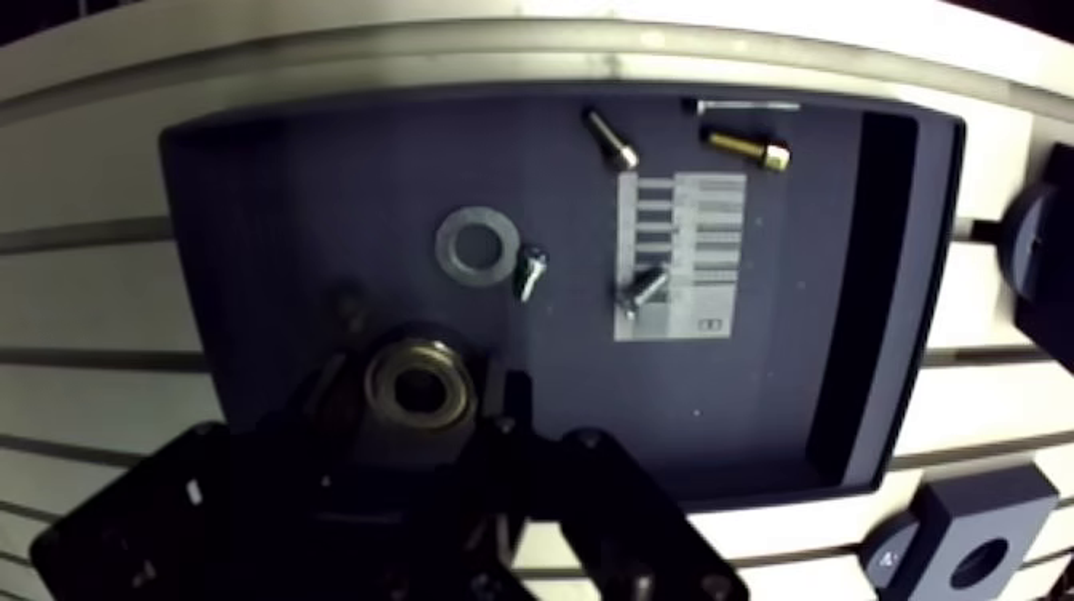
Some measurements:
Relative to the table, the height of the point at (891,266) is 17 mm.
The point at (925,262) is 20 mm above the table.
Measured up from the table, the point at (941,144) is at 20 mm.
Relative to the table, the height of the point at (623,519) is 82 mm.
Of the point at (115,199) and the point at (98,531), the point at (115,199) is lower.
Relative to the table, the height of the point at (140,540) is 94 mm.
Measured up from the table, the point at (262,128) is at 0 mm.
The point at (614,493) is 75 mm above the table.
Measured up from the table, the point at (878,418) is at 19 mm.
